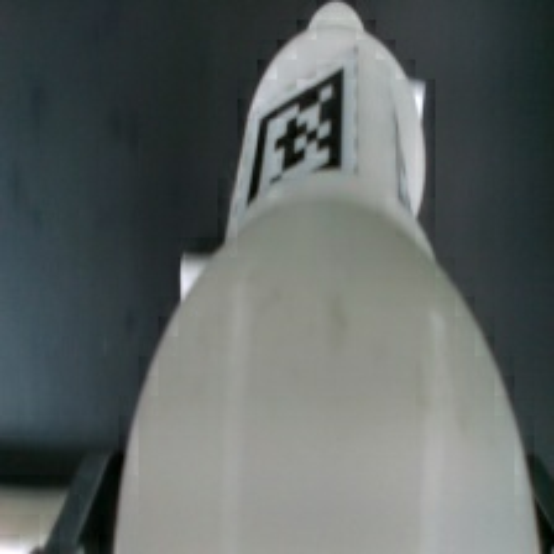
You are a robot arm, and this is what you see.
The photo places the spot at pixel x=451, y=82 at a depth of 22 centimeters.
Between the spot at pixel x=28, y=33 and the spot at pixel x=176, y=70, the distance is 7 centimeters.
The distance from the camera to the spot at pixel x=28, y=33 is 19 centimeters.
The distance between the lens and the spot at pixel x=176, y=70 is 20 centimeters.
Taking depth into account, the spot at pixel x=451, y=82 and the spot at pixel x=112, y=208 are 19 centimeters apart.
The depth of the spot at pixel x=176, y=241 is 21 centimeters.
